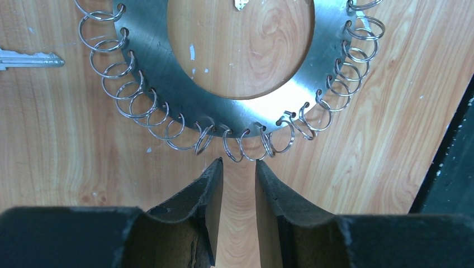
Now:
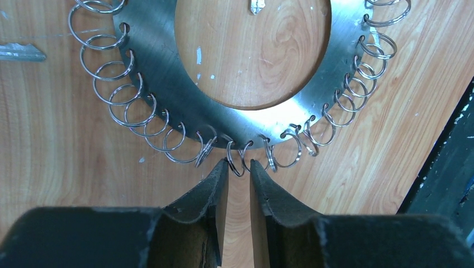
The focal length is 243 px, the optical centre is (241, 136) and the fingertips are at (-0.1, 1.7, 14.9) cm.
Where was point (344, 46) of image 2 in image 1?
[330, 32]
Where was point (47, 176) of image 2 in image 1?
[70, 166]
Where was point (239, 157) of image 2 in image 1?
[237, 145]
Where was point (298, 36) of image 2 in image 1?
[284, 26]
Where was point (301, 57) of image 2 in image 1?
[289, 46]
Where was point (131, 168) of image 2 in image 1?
[140, 157]
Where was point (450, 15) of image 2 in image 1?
out of view
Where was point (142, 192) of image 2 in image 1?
[151, 180]
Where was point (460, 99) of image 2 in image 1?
[471, 78]
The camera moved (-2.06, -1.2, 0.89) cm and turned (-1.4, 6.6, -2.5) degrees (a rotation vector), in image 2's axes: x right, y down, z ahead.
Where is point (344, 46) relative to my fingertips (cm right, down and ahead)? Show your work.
In image 1: (330, 32)
Lens distortion: small
Corrected for the turn = (330, 32) rotated by (1.4, -6.6, 2.5) degrees = (305, 32)
Shift in x = 305 - 344 = -39 px
Pixels from centre = 305 - 241 = 64 px
Depth = (focal length · move right - pixels from centre · move ahead) / shift = (243 · (-2.06) - 64 · 0.89) / (-39) = (-500.58 - 56.96) / (-39) = -557.54 / (-39) = 14.3 cm
Right of the camera = (x - centre x) · depth / focal length = (344 - 241) · 14.3 / 243 = 6.1 cm
Down from the camera = (y - centre y) · depth / focal length = (46 - 136) · 14.3 / 243 = -5.3 cm
Offset = (right, down, depth) - fingertips = (6.1, -5.3, 14.3) - (-0.1, 1.7, 14.9) = (6.2, -7.0, -0.6) cm
Would the fingertips close on that exact spot? no
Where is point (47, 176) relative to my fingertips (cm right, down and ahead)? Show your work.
In image 1: (70, 166)
Lens distortion: small
Corrected for the turn = (70, 166) rotated by (1.4, -6.6, 2.5) degrees = (24, 154)
Shift in x = 24 - 47 = -23 px
Pixels from centre = 24 - 241 = -217 px
Depth = (focal length · move right - pixels from centre · move ahead) / shift = (243 · (-2.06) - (-217) · 0.89) / (-23) = (-500.58 - (-193.13)) / (-23) = -307.45 / (-23) = 13.4 cm
Right of the camera ≈ -10.9 cm
Down from the camera ≈ 2.3 cm
Offset = (right, down, depth) - fingertips = (-10.9, 2.3, 13.4) - (-0.1, 1.7, 14.9) = (-10.8, 0.6, -1.5) cm
Would the fingertips close on that exact spot? no
